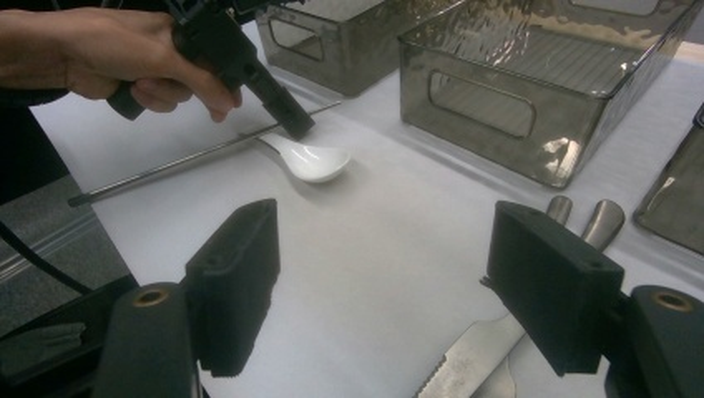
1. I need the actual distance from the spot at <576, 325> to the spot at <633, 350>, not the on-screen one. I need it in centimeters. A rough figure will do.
1 cm
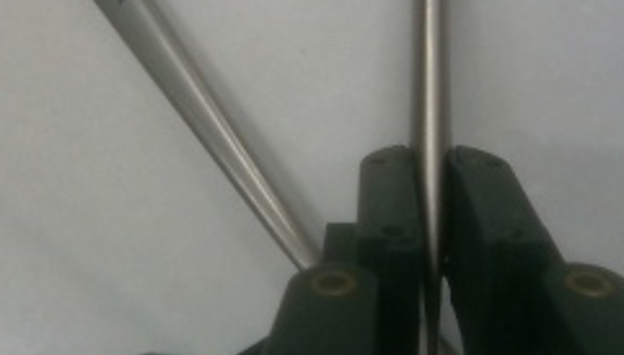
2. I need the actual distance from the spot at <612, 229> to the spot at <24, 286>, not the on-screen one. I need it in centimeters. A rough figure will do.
14 cm
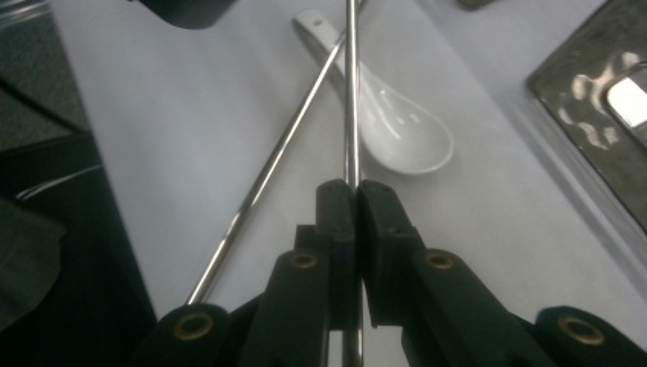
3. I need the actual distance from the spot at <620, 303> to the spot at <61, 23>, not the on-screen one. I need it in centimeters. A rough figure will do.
35 cm
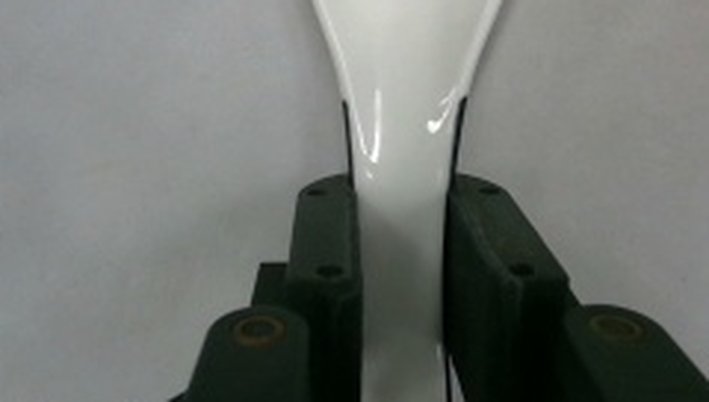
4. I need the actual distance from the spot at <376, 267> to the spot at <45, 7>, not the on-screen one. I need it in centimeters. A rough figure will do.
7 cm
